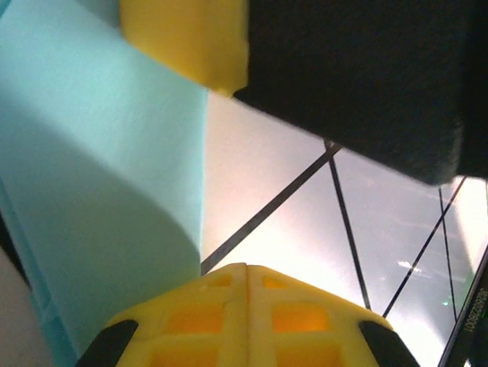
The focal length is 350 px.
Operator: to get to the turquoise-blue paper sheet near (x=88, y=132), which way does the gripper go and how far on each axis
(in metres)
Robot: 0.033 to the left, 0.043 up and 0.000 back
